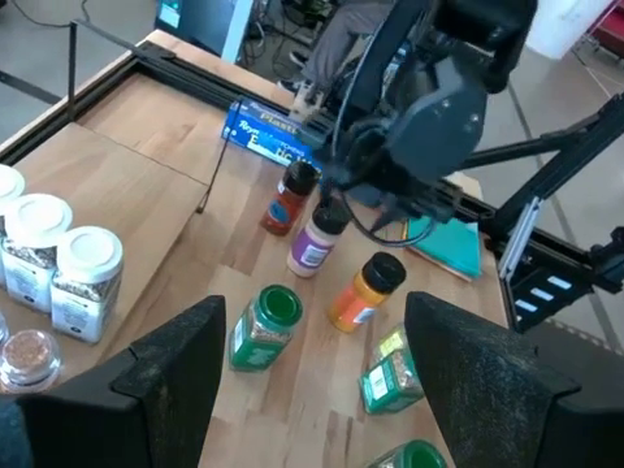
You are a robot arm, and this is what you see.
The real-world distance between the point at (356,295) and the point at (498,352) is approximately 42.9 cm.
The point at (427,44) is at a depth of 34.4 cm.
Comparing the point at (417,131) with the point at (245,33), the nearer to the camera is the point at (417,131).
In the comparison between the point at (458,134) and the point at (599,60), the closer to the camera is the point at (458,134).
The camera sees the point at (498,352) at a depth of 7.3 cm.
The depth of the point at (356,295) is 49.8 cm.
